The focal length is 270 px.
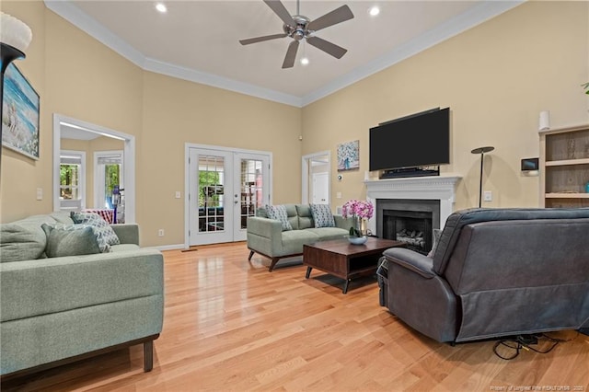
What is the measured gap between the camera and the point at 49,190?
3.17 metres

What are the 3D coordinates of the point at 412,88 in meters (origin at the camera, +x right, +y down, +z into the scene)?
(1.97, -1.79, 4.45)

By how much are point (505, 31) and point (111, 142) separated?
865 cm

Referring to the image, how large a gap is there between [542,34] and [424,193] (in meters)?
2.29

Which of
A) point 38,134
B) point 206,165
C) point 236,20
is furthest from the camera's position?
point 206,165

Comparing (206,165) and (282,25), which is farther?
(206,165)

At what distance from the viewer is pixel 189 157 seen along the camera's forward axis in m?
5.45

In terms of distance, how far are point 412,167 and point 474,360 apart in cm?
321

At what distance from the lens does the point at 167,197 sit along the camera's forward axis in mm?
5172

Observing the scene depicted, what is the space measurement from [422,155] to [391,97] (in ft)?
4.17

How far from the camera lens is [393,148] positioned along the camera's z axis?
4660mm

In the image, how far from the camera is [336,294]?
283 cm

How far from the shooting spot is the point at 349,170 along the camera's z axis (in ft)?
18.4

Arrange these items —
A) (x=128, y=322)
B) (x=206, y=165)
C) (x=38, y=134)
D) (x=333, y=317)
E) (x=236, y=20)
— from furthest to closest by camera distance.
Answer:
1. (x=206, y=165)
2. (x=236, y=20)
3. (x=38, y=134)
4. (x=333, y=317)
5. (x=128, y=322)

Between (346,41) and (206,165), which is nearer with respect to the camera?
(346,41)

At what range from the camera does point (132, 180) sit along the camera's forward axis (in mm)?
4688

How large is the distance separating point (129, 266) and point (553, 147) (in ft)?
13.5

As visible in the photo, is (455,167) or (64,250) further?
(455,167)

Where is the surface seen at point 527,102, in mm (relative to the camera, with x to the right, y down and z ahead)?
(2803, -1122, 3203)

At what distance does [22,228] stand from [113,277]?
583 millimetres

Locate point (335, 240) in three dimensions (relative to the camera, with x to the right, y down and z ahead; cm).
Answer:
(57, 62, 369)

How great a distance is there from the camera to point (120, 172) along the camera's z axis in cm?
761

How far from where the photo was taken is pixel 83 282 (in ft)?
4.64
